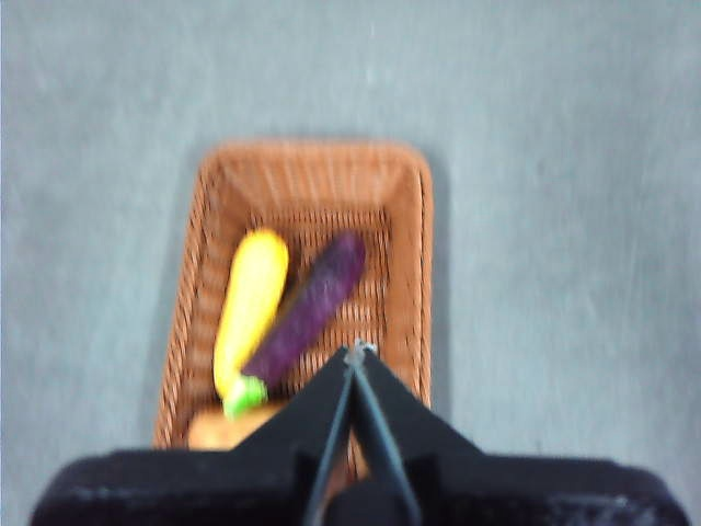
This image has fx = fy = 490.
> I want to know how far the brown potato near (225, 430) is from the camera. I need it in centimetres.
34.8 cm
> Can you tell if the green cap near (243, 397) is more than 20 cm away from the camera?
yes
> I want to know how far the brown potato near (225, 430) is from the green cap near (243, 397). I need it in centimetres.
2.5 cm
